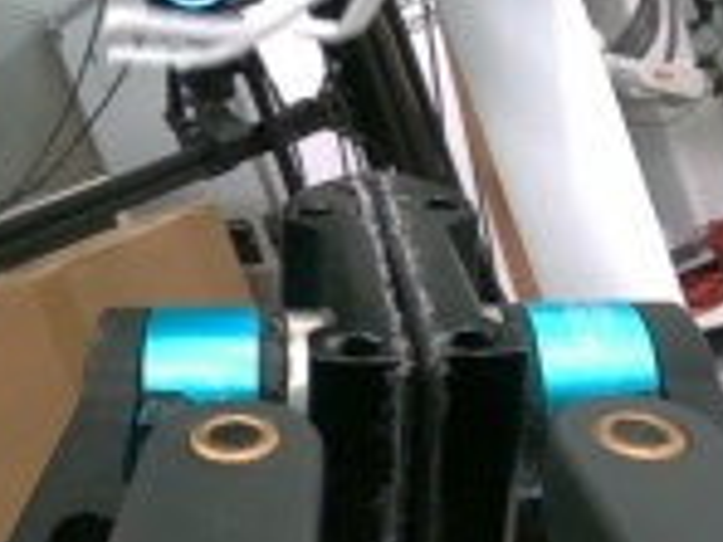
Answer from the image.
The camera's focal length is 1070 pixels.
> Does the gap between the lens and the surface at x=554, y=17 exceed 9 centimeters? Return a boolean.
True
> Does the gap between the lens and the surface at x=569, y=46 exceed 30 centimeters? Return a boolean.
False
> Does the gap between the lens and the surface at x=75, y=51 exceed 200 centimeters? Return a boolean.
True
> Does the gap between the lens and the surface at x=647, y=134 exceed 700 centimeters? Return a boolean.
False
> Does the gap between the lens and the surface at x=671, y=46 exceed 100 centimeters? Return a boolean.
True
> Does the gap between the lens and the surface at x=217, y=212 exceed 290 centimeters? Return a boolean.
False
